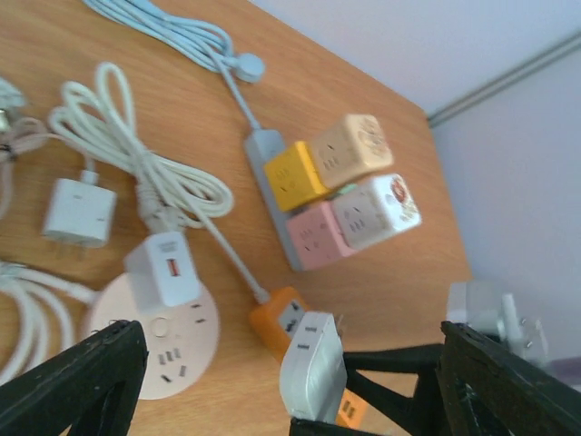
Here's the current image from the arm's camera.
Prompt: Looking at this image, which object is farther from the gripper's fingertips: the white USB charger at pixel column 163, row 269 or the orange strip at pixel column 281, row 319?
[a] the white USB charger
[b] the orange strip
Response: [b] the orange strip

Prompt: The round pink socket at pixel column 189, row 338 stays put; if you carried the loose white adapter at pixel column 76, row 213 there, would you move it right or left across the image?
[a] left
[b] right
Response: [b] right

Prompt: Relative to the photo, should the white USB charger at pixel column 163, row 269 be pushed down or up so it arrives at the round pink socket at pixel column 189, row 338?
[a] up
[b] down
Response: [b] down

Prompt: From the orange strip at pixel column 281, row 319, which vertical direction in the image leads to the loose white adapter at pixel column 76, row 213? Choose up or down.
[a] up
[b] down
Response: [a] up

